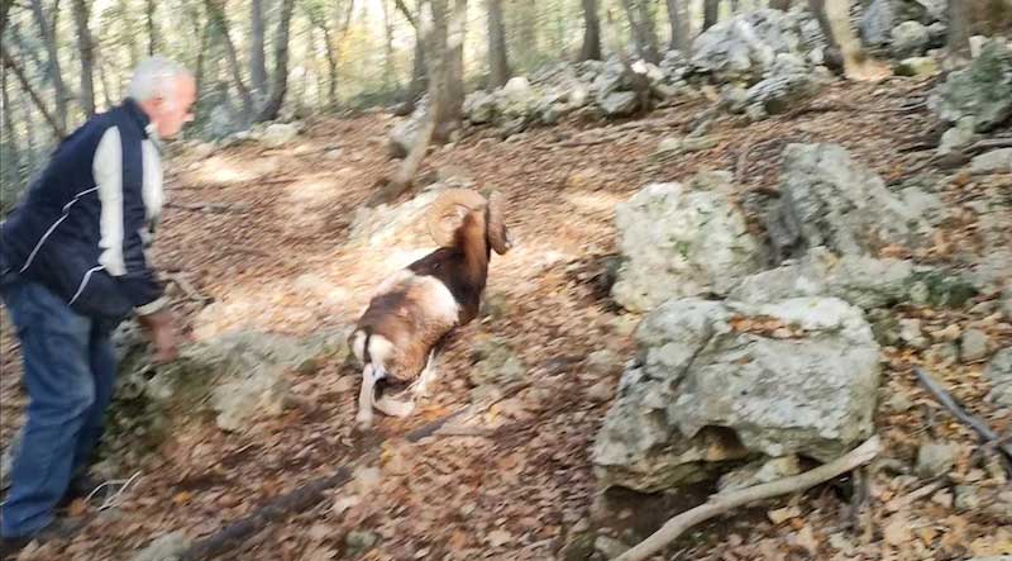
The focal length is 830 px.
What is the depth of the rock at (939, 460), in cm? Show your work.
Opposite edges: (915, 460), (957, 460)
True span ≈ 17.1 cm
Span in pixels = 957 - 915 = 42 px
Distance from the camera = focal length * true span / span in pixels = 830 * 17.1 / 42 = 337.9 cm
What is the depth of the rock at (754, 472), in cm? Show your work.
Opposite edges: (716, 482), (800, 461)
True span ≈ 35.7 cm
Span in pixels = sqrt((800 - 716)^2 + (482 - 461)^2) = 87 px
Distance from the camera = focal length * true span / span in pixels = 830 * 35.7 / 87 = 340.6 cm
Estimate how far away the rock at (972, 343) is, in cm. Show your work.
Opposite edges: (974, 328), (974, 361)
True span ≈ 15.3 cm
Span in pixels = 361 - 328 = 33 px
Distance from the camera = focal length * true span / span in pixels = 830 * 15.3 / 33 = 384.8 cm
